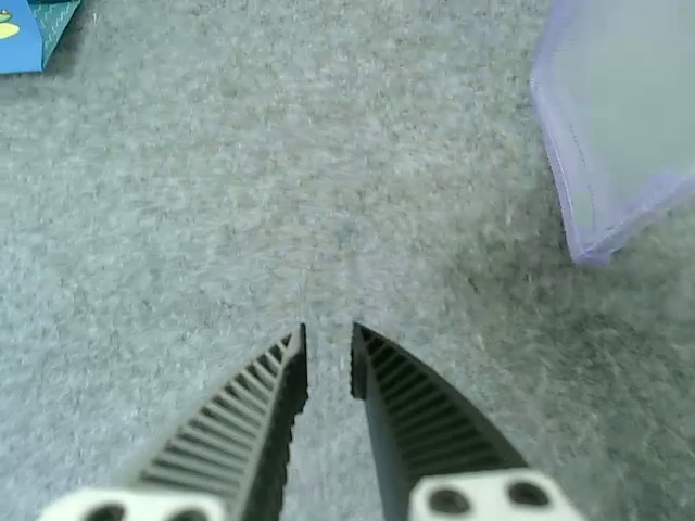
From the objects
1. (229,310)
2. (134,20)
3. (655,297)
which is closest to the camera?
(655,297)

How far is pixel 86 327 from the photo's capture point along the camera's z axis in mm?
296

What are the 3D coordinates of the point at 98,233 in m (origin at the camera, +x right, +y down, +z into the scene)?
(-0.156, -0.017, 0.311)

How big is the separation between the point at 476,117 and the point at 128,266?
8.85 inches

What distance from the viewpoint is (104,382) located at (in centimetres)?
28.4

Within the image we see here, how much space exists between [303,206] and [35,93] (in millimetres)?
227

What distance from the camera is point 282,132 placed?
304mm

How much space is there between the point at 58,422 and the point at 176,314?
91mm

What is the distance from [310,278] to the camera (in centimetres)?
27.6

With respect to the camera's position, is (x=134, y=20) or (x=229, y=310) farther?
(x=134, y=20)

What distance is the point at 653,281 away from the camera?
24.0cm

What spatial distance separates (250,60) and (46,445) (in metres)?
0.264

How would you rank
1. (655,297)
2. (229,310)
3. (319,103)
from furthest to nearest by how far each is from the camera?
(319,103) > (229,310) > (655,297)

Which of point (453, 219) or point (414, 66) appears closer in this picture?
point (453, 219)

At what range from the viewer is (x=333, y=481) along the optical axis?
24.7 centimetres

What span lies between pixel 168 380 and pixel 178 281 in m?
0.057

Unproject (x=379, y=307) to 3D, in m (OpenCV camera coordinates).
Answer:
(0.018, 0.025, 0.264)

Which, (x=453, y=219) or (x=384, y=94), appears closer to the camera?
(x=453, y=219)

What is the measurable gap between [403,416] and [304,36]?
285mm

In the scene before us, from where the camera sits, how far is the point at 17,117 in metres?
0.350

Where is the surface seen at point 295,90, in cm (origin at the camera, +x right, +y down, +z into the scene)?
(-3.1, -10.7, 30.9)

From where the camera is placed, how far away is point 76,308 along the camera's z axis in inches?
11.83

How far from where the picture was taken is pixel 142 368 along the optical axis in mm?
282
